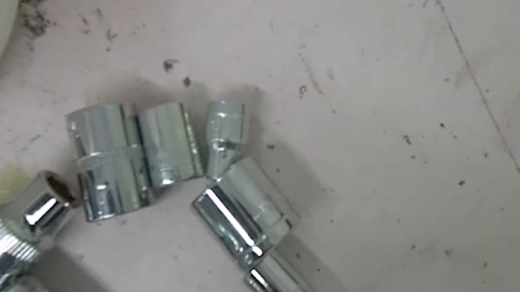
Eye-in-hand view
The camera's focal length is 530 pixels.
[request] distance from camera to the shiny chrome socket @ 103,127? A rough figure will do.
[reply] Looks like 13 centimeters.
